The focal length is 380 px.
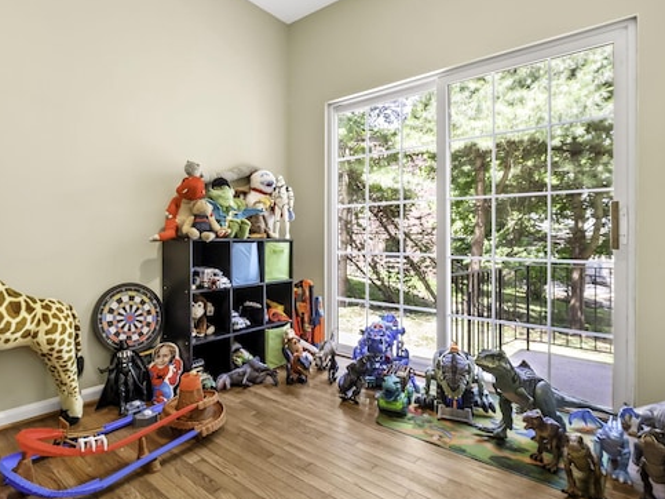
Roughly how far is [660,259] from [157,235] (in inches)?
107

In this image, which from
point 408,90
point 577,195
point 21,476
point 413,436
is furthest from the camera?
point 408,90

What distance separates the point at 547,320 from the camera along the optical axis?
241 centimetres

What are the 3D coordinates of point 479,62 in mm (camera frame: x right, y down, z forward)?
(907, -1167, 2562)

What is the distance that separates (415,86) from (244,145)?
4.36 ft

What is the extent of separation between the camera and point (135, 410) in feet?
6.19

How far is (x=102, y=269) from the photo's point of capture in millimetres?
2121

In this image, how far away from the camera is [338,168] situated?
3232 millimetres

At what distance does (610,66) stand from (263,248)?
224 centimetres

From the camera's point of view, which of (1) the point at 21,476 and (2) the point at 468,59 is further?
(2) the point at 468,59

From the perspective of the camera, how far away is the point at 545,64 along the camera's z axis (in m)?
2.40

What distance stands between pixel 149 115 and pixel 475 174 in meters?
2.13

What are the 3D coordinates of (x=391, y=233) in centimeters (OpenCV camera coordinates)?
(43, -11, 299)

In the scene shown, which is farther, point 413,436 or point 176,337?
point 176,337

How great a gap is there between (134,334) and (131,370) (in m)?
0.26

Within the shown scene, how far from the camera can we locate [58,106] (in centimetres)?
194

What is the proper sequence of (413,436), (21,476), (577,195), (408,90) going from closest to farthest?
(21,476) → (413,436) → (577,195) → (408,90)

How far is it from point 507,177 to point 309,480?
6.76ft

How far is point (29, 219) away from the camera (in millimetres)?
1828

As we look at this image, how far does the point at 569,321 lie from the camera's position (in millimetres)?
2345

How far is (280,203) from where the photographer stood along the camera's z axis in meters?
2.93

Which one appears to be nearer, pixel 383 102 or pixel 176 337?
pixel 176 337

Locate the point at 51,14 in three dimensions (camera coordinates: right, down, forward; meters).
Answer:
(-1.49, -1.24, 1.93)
